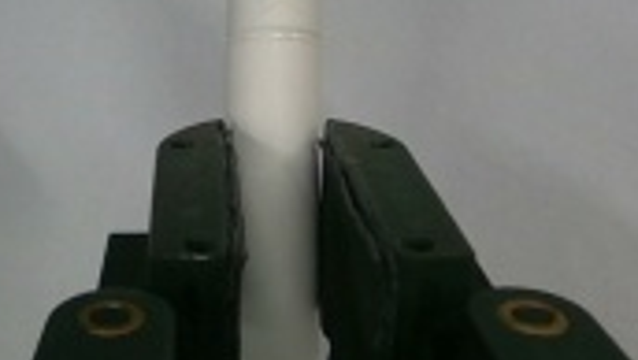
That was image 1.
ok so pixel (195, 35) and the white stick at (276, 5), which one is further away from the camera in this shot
pixel (195, 35)

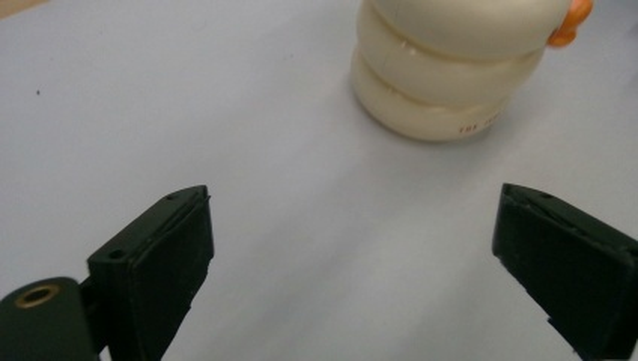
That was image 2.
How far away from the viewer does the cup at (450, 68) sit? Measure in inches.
5.9

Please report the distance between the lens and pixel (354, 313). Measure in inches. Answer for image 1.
3.3

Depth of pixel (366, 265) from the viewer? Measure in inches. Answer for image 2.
6.8

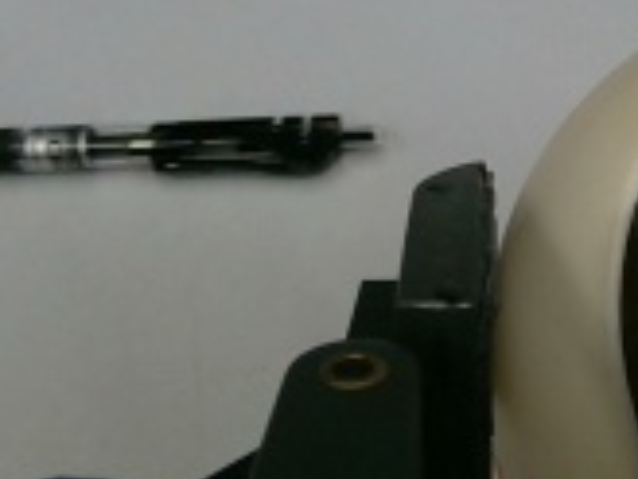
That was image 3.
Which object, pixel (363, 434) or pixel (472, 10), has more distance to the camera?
pixel (472, 10)

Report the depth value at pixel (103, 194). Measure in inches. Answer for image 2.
7.3

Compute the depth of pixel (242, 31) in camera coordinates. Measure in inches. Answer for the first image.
4.0

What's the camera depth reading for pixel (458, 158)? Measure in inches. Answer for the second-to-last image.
8.1

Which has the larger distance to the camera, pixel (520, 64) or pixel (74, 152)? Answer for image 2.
pixel (74, 152)

